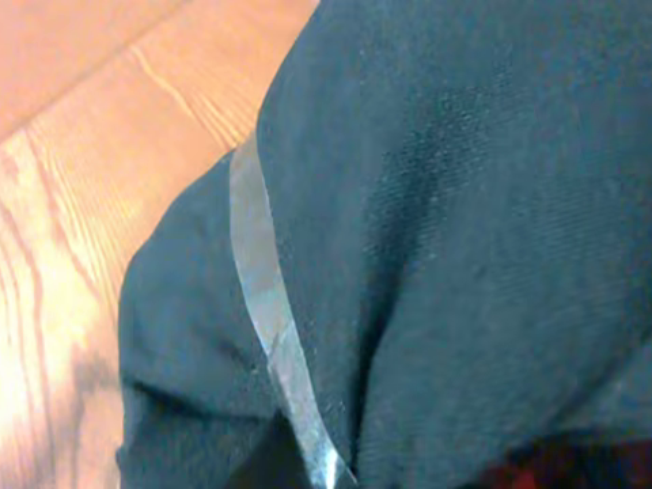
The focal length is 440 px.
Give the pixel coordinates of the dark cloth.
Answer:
(523,231)

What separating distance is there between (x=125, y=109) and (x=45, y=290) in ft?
0.87

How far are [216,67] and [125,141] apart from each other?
14.6cm

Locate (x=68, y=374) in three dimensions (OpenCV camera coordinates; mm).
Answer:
(-216, 109, 385)

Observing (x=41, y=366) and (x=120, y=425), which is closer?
(x=120, y=425)

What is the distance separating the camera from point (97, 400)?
1.176 ft

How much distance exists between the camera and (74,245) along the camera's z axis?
0.48 m

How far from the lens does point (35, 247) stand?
1.657 ft

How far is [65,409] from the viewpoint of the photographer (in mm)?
367

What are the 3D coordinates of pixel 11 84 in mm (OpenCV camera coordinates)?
(-454, -232, 664)

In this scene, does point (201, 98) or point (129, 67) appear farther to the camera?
point (129, 67)

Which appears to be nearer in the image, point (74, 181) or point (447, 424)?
point (447, 424)

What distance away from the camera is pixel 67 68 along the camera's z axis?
0.69 metres

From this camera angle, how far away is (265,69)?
0.52 metres

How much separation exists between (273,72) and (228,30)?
0.15 m

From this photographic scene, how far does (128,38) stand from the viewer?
71.3 centimetres

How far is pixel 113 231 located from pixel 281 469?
1.516 ft

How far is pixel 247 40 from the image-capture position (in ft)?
1.89
